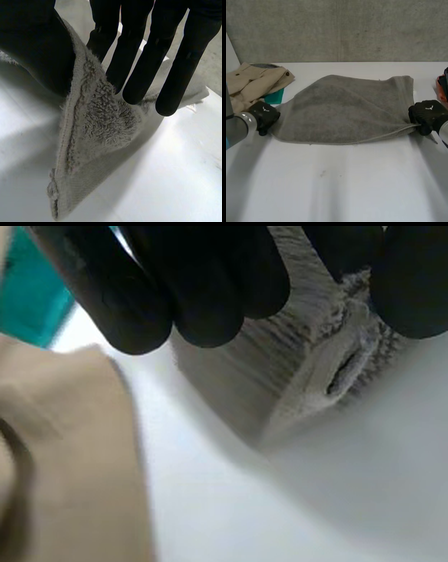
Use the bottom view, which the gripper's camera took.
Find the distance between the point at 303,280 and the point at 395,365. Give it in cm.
5.2 centimeters
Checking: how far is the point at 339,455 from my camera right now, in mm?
140 millimeters
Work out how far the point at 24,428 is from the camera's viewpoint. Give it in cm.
20.8 centimeters
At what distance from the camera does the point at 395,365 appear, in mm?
137 millimeters
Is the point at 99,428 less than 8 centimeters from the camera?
no
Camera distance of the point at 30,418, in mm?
207 millimeters
